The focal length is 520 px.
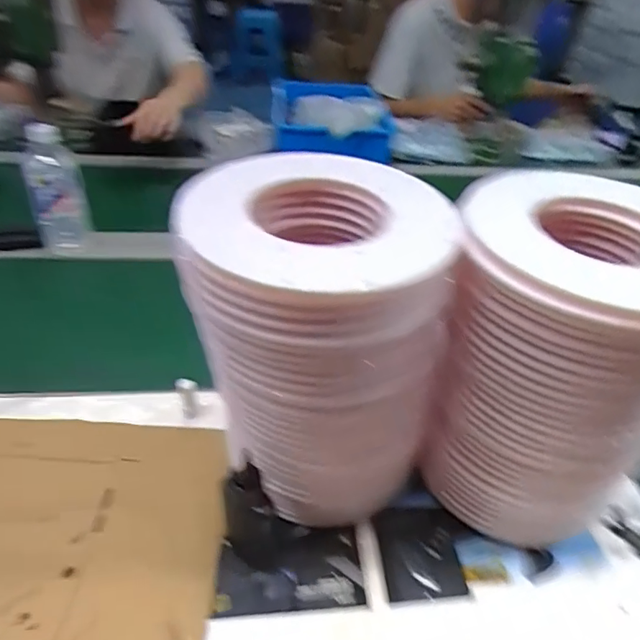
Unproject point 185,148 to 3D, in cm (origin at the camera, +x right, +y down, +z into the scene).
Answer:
(-30.2, -38.7, 117.7)

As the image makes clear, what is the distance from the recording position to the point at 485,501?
1.587 feet

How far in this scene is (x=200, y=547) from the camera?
477 mm

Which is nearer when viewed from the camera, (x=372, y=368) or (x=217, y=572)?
(x=372, y=368)

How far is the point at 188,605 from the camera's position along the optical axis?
43.7 cm

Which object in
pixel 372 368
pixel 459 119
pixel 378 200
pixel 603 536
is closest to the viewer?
pixel 372 368

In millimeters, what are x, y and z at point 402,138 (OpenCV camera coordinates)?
(201, -442, 1272)

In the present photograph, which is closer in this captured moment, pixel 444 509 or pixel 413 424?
pixel 413 424

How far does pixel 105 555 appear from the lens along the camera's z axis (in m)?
0.462

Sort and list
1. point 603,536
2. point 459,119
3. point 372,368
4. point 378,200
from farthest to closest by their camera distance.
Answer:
point 459,119, point 603,536, point 378,200, point 372,368

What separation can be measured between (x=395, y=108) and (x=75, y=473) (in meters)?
1.257

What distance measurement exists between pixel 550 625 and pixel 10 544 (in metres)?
0.470

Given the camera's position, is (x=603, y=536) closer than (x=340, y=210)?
No

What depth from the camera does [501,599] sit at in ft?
1.513

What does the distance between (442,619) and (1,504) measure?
15.60 inches

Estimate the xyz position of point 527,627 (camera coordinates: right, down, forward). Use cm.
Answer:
(17.8, 26.3, 44.7)

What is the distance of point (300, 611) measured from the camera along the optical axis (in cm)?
44.3

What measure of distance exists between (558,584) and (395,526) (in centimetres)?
15.2

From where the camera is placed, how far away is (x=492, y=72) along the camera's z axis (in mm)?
1236

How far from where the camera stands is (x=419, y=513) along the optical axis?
52.5cm

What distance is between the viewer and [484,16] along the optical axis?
4.821 ft

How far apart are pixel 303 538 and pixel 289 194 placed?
31.4 centimetres

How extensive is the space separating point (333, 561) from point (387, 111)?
116.5cm
